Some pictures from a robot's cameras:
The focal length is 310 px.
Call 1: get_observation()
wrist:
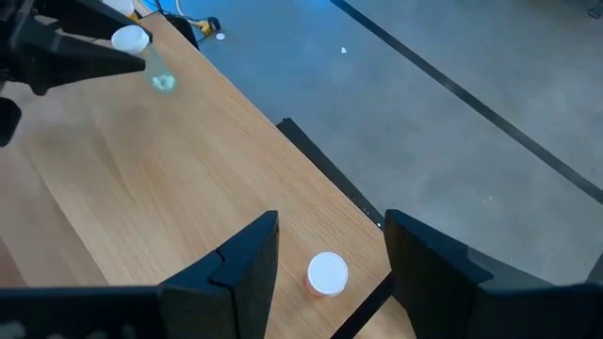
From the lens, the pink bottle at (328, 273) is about 0.197 metres away.
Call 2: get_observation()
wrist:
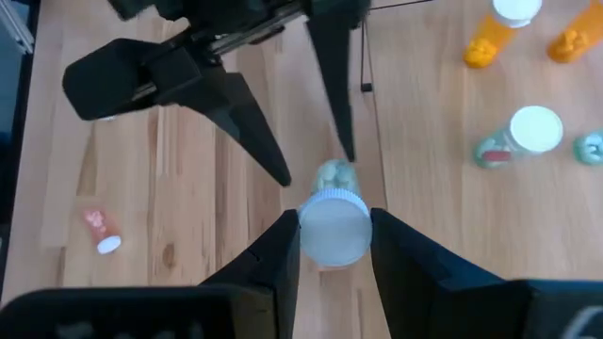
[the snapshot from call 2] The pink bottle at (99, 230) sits 0.415 metres from the camera.
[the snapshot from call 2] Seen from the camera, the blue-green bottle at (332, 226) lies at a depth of 0.101 metres.
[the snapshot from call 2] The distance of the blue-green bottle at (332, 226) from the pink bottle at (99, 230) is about 0.435 metres.
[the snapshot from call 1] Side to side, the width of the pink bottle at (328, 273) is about 0.027 metres.
